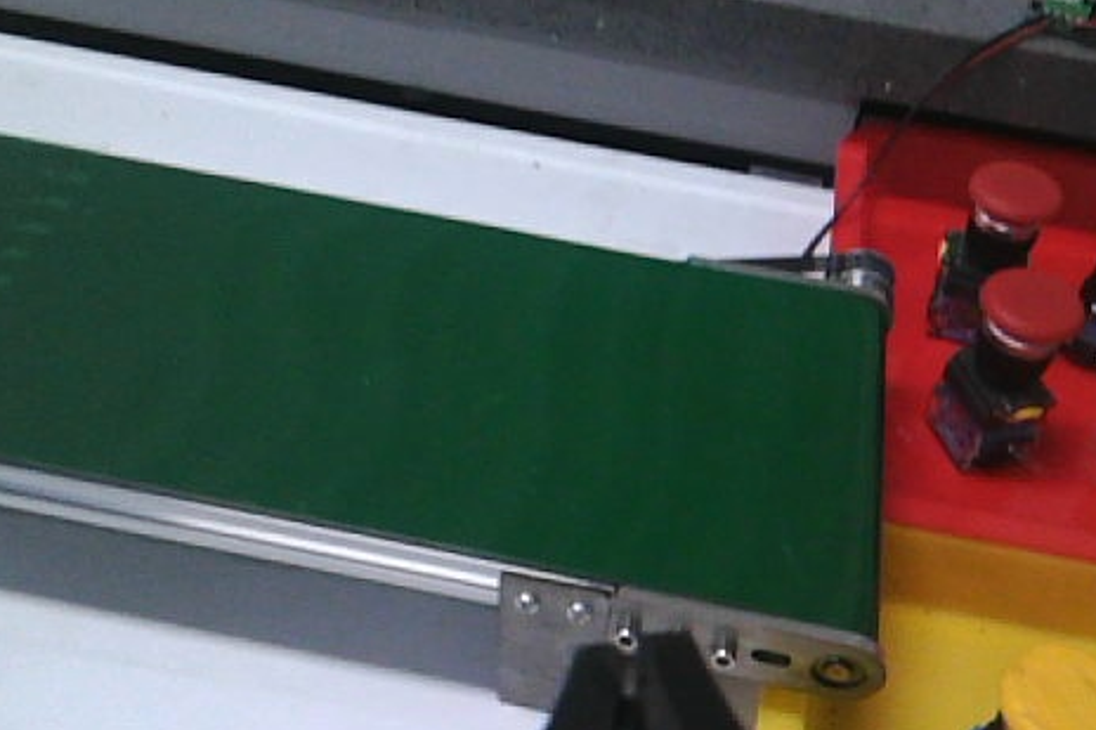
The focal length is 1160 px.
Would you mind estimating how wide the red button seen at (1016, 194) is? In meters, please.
It's about 0.037 meters across.
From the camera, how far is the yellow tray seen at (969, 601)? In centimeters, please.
It's about 42.1 centimeters away.
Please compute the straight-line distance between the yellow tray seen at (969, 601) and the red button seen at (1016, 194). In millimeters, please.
Approximately 169 millimeters.
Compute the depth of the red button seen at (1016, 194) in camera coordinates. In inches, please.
Depth: 18.7 inches.
